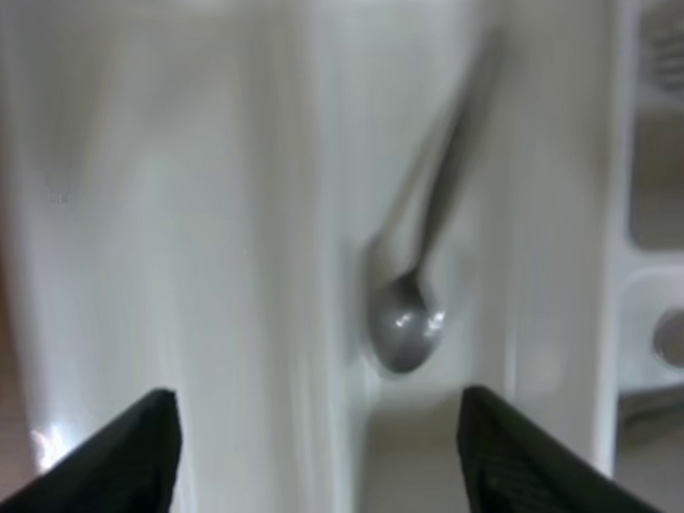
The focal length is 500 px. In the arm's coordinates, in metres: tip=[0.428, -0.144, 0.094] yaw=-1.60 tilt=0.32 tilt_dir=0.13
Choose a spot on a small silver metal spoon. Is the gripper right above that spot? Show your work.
Small silver metal spoon: pixel (407, 305)
Going straight down, the gripper lands at: (334, 288)
Gap right in the image ≈ 0.028 m
Gap up in the image ≈ -0.006 m
Image right, in the arm's axes = (cos(yaw), sin(yaw)) = (cos(-1.60), sin(-1.60)) = (-0.029, -1.000)
Image up, in the arm's axes = (-sin(yaw), cos(yaw)) = (1.000, -0.029)
Move = gap right × image right + gap up × image up = 0.028 × (-0.029, -1.000) + (-0.006) × (1.000, -0.029) = (-0.007, -0.028) m
Target = tip + move = (0.428, -0.144) + (-0.007, -0.028) = (0.421, -0.172) m
Length of the move = √((-0.007)² + (-0.028)²) = 0.029 m
Lined up (within 0.02 m)? 0.029 ≥ 0.02, so no
